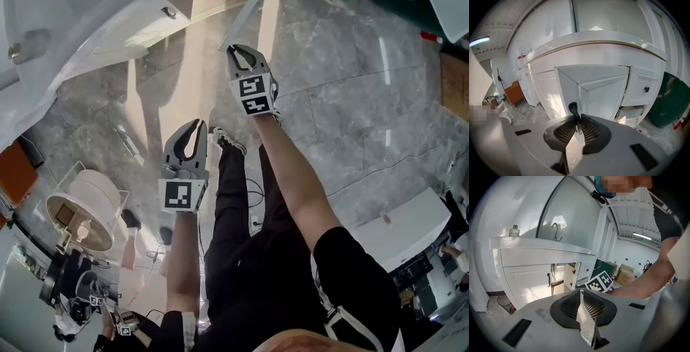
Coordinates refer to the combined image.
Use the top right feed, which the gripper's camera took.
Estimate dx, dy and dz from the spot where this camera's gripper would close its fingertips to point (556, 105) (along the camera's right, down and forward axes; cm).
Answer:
(-16.8, 7.2, 26.0)

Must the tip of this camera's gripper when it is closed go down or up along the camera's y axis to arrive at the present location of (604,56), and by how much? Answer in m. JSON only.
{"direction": "up", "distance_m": 0.181}

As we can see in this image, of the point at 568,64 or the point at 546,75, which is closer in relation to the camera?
the point at 568,64

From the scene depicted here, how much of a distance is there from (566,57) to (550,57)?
8.7 cm

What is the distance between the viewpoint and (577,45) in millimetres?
177

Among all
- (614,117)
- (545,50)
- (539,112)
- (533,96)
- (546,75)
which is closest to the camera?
(545,50)

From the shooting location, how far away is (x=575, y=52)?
19.1cm

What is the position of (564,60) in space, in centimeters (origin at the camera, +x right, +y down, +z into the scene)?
(-6.9, -13.1, 21.6)

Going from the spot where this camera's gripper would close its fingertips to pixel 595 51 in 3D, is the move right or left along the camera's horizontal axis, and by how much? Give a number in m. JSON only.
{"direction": "right", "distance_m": 0.069}

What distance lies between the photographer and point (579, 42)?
15.5 cm

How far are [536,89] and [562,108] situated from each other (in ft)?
0.85

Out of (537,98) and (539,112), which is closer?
(539,112)

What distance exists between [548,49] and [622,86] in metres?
0.37

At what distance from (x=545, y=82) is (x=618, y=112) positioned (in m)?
0.53

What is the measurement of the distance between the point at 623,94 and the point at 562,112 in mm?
423

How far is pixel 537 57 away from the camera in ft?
0.71

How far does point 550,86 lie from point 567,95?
0.26 metres

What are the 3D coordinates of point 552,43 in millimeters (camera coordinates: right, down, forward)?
(-119, -196, 168)

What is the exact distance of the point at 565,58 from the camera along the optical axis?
0.21 m

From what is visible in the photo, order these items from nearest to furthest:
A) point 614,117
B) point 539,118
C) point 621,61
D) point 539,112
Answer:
point 621,61 → point 614,117 → point 539,118 → point 539,112

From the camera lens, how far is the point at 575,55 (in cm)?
19.8

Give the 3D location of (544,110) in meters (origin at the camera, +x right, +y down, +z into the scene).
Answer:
(-0.630, 0.390, 0.782)

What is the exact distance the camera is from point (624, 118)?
30.7 cm

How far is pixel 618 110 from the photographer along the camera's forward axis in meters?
0.29

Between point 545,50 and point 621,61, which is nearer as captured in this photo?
point 621,61

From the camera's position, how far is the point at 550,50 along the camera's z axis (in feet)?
0.62

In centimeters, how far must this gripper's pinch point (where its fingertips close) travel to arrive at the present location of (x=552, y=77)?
25.0
